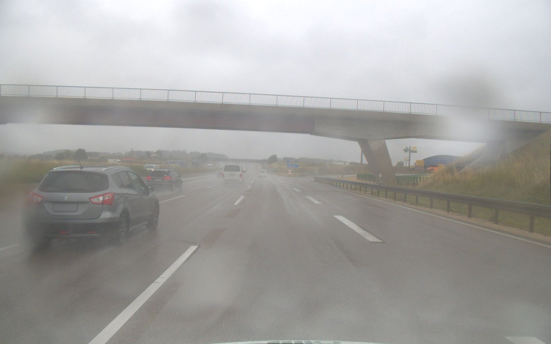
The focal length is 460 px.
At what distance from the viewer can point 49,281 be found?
6.78 m

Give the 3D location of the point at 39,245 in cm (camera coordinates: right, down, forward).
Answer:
(-346, 105, 666)

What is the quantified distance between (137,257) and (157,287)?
2.26 meters

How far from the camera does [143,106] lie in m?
42.0

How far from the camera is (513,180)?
2258 cm

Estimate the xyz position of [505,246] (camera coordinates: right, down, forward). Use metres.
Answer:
(4.87, 1.58, 10.02)

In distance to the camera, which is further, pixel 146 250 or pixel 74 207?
pixel 146 250

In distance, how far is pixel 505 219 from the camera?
17.0 m

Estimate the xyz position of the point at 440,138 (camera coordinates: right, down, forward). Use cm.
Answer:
(1655, -298, 4783)

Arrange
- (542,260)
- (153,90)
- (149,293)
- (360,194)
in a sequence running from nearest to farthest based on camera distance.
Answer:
1. (149,293)
2. (542,260)
3. (360,194)
4. (153,90)

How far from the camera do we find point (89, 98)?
1651 inches

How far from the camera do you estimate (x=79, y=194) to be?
7009mm

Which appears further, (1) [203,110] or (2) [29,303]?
(1) [203,110]

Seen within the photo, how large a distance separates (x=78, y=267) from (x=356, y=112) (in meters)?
37.7

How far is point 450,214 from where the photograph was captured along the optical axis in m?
17.7

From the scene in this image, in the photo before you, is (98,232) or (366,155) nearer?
(98,232)

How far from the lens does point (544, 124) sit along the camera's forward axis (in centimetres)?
4332

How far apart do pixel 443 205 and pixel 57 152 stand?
61.2ft

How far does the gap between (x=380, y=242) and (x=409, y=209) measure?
9.34 meters

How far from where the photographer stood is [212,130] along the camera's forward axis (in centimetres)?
4687

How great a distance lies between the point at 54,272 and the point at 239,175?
112 ft

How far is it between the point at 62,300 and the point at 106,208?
55.6 inches

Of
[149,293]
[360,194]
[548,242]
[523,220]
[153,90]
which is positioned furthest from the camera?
[153,90]
